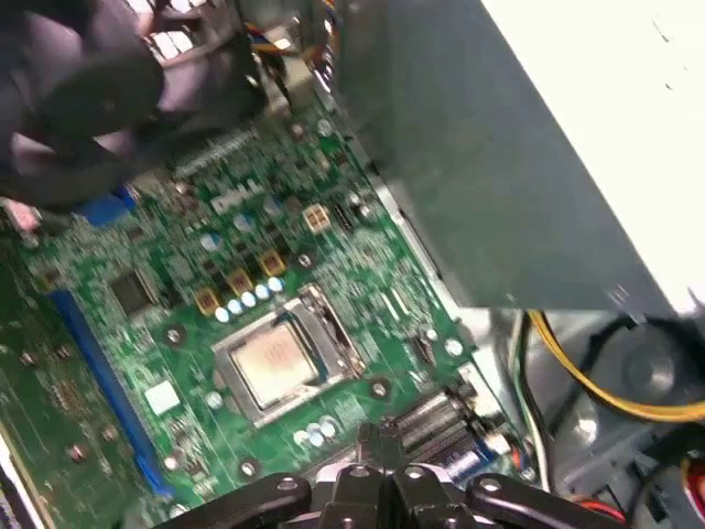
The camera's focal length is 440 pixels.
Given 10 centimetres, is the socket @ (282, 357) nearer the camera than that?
Nope.
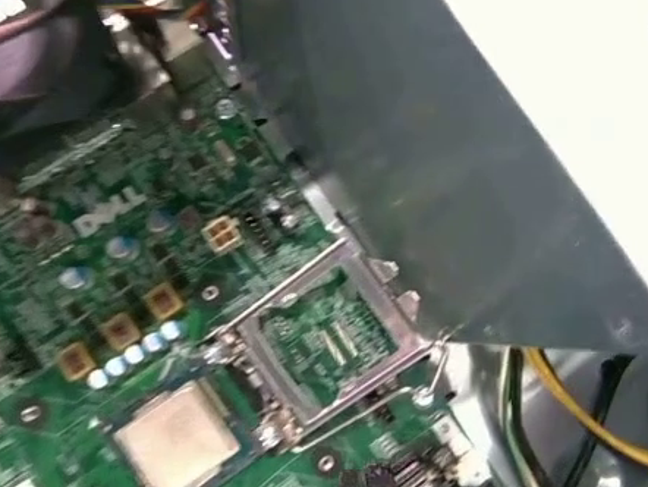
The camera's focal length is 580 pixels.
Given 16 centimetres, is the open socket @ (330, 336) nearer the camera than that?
Nope.
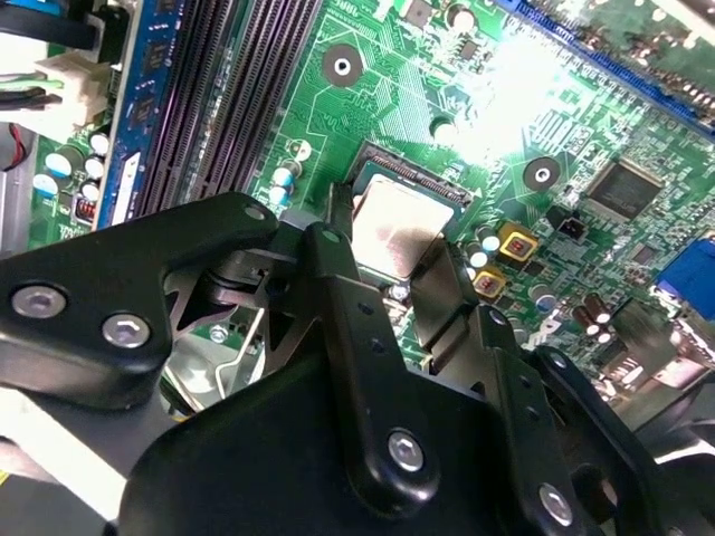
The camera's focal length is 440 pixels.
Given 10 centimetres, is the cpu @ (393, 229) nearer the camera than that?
Nope.
